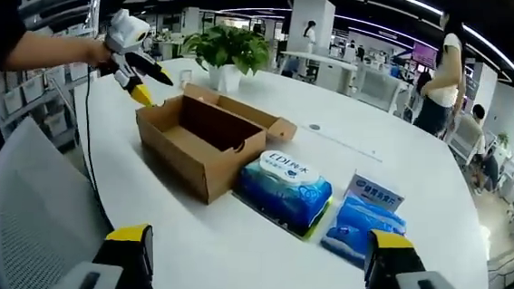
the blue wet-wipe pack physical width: 141 mm.
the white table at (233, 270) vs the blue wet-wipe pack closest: The white table.
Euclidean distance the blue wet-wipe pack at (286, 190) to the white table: 142 mm.
